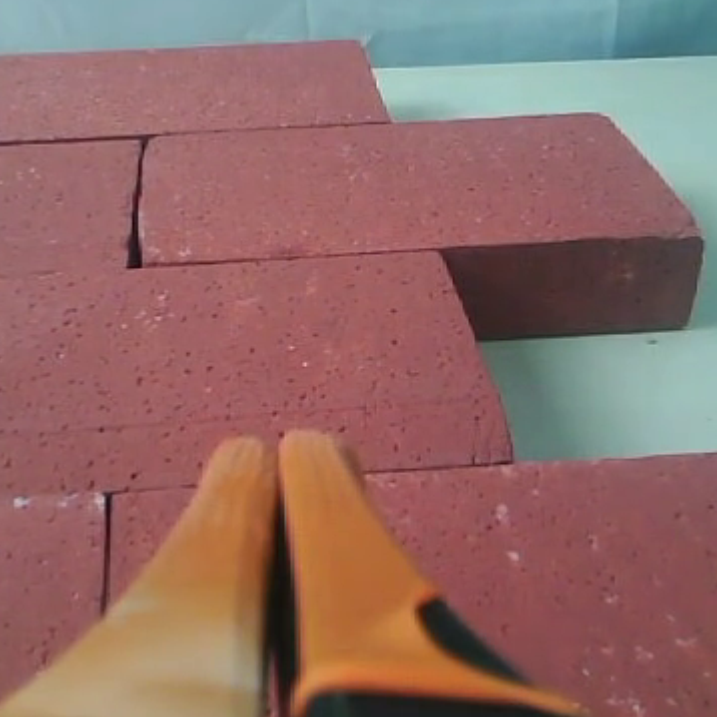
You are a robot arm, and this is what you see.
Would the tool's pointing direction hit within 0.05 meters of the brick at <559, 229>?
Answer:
no
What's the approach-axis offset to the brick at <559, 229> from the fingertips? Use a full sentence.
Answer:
The axial distance from the jaws to the brick at <559, 229> is 289 millimeters.
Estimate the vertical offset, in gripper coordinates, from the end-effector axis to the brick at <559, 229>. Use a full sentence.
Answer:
For the arm to point straight at the brick at <559, 229>, its up/down shift in the tool frame is 67 millimeters down.
